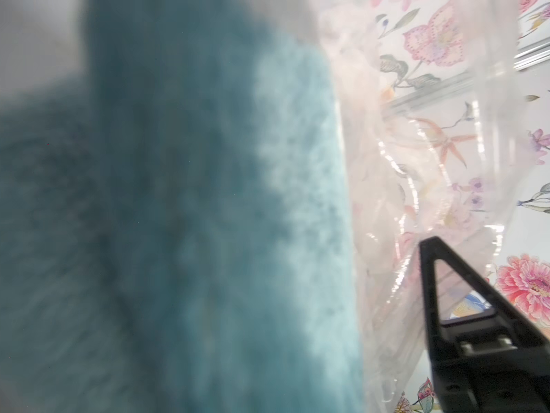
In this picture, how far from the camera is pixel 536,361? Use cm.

12.2 centimetres

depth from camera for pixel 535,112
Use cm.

50.7 centimetres

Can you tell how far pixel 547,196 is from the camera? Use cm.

46.4 centimetres

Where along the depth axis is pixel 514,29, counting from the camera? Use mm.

469 millimetres

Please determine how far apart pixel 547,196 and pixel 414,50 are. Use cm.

41.5 centimetres

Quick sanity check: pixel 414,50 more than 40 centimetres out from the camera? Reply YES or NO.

YES

